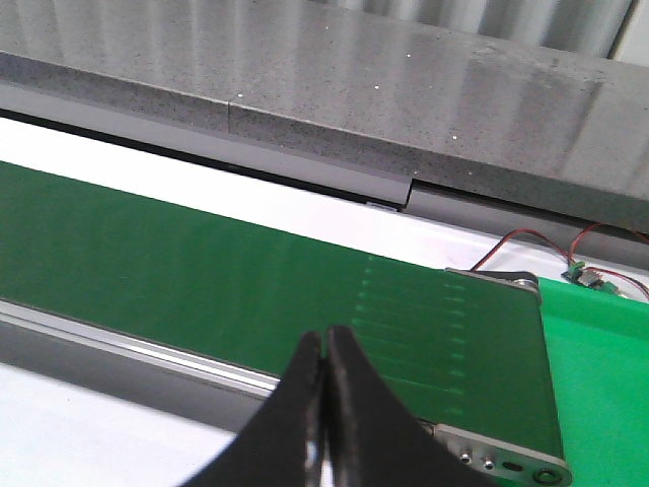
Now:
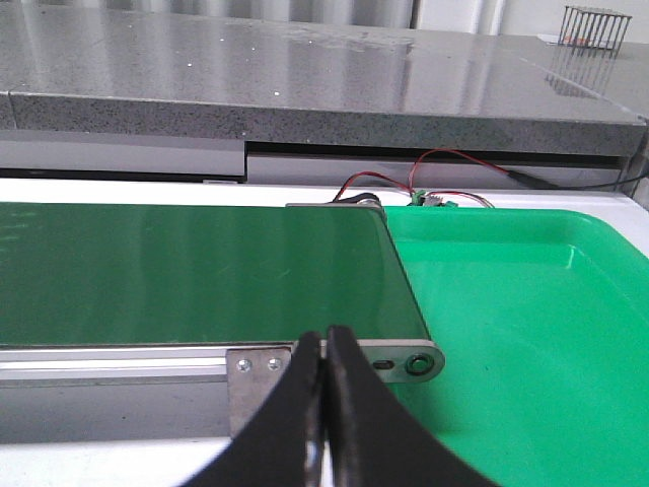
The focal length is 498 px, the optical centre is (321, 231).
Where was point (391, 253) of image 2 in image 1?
[540, 349]
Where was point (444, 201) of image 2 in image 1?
[603, 279]
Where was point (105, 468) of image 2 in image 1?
hidden
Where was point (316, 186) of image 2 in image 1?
[474, 231]
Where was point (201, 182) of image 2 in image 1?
[364, 203]
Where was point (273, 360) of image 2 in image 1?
hidden
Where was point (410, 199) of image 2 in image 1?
[566, 267]
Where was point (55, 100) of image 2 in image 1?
[262, 116]
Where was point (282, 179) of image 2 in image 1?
[439, 216]
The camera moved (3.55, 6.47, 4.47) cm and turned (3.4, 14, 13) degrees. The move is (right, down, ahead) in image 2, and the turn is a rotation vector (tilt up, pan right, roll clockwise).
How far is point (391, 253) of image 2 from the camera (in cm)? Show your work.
In image 1: (540, 349)
Lens distortion: small
With the camera's turn undone = (540, 349) rotated by (-3.4, -14, -13) degrees = (431, 334)
Shift in y = 334 - 253 = 81 px
Pixels from centre = 334 - 231 = 103 px
Depth = (focal length * move down - pixels from centre * move ahead) / shift = (498 * 6.47 - 103 * 4.47) / 81 = (3222.06 - 460.41) / 81 = 2761.65 / 81 = 34.1 cm
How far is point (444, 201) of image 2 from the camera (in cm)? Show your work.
In image 1: (603, 279)
Lens distortion: small
With the camera's turn undone = (603, 279) rotated by (-3.4, -14, -13) degrees = (467, 257)
Shift in y = 257 - 201 = 56 px
Pixels from centre = 257 - 231 = 26 px
Depth = (focal length * move down - pixels from centre * move ahead) / shift = (498 * 6.47 - 26 * 4.47) / 56 = (3222.06 - 116.22) / 56 = 3105.84 / 56 = 55.5 cm
